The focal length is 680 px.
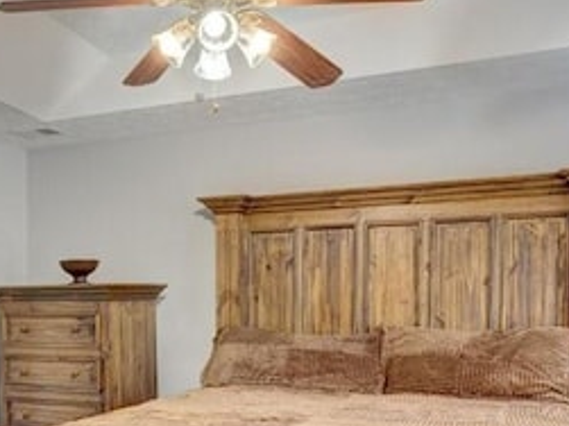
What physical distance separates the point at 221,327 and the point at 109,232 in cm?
108

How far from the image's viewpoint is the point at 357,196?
3811 mm

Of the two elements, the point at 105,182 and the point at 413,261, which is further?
the point at 105,182

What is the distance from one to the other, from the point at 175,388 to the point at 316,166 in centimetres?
162

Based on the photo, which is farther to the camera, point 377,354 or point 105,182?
point 105,182

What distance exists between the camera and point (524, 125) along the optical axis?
3742 mm

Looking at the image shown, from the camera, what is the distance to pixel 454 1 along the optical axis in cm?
338

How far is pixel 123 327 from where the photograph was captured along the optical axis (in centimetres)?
370

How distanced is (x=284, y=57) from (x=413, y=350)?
1.54 meters

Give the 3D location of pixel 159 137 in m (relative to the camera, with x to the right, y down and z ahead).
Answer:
(-0.81, -0.47, 4.39)

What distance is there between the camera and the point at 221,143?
426cm

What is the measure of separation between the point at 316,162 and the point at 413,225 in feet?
2.34

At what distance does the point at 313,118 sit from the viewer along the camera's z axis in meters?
4.10

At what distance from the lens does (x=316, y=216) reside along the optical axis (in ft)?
12.7

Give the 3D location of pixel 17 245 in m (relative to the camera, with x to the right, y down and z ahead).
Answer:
(-1.83, 0.23, 4.51)

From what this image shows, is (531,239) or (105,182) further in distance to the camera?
(105,182)

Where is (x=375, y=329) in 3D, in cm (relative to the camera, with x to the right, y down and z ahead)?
(48, 63, 363)

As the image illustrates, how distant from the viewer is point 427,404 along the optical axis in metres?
2.81

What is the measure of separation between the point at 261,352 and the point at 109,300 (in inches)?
35.7

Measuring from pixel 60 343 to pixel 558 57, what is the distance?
113 inches

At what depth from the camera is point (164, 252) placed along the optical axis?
4.29m
